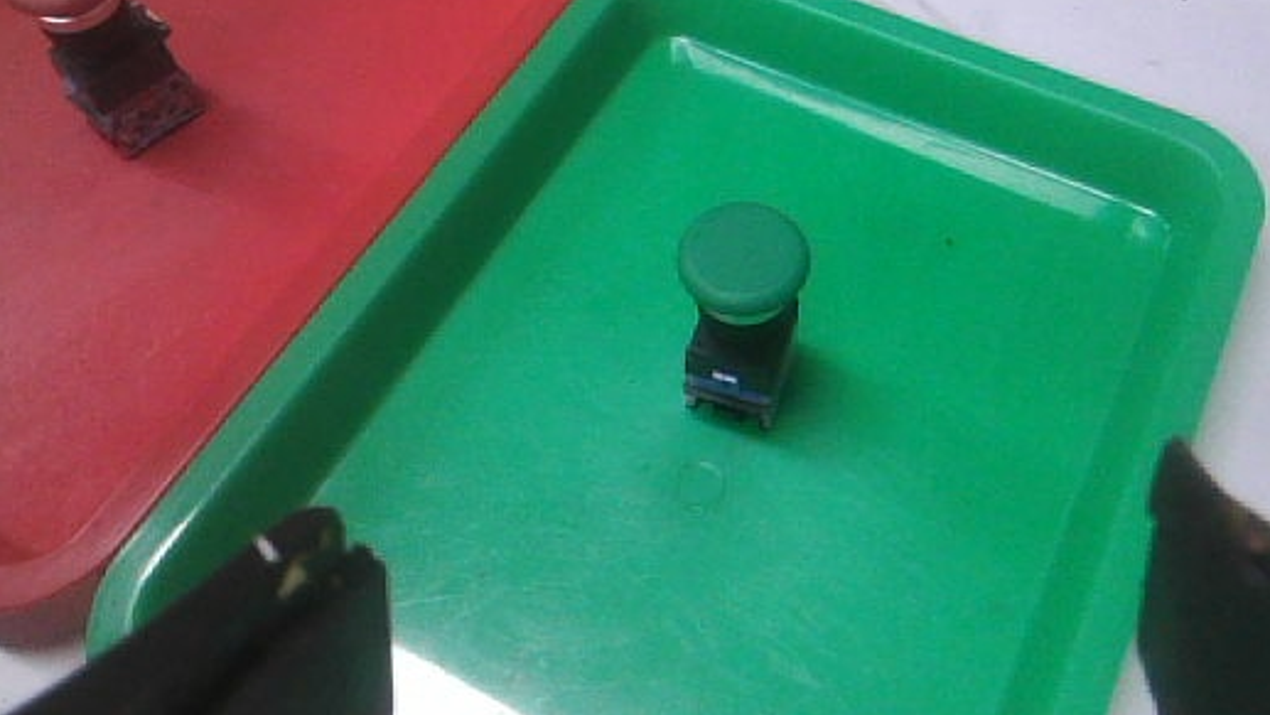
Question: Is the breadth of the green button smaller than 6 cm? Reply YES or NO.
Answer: YES

